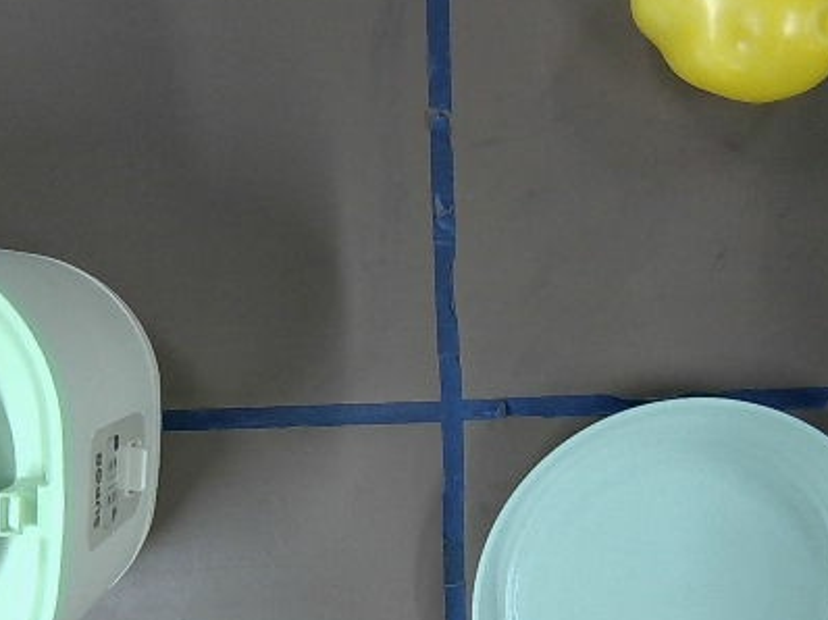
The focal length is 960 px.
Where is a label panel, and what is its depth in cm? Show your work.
Location: (121, 496)
Endpoints: (118, 528), (121, 420)
Size in the image = √((121 − 118)² + (528 − 420)²) = 108 px
True size ≈ 4.1 cm
Depth = focal length × true size ÷ size in the image = 960 × 4.1 ÷ 108 = 36.4 cm
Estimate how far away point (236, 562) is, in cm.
46.6
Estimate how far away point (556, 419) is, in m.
0.45
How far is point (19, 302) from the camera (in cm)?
29.7
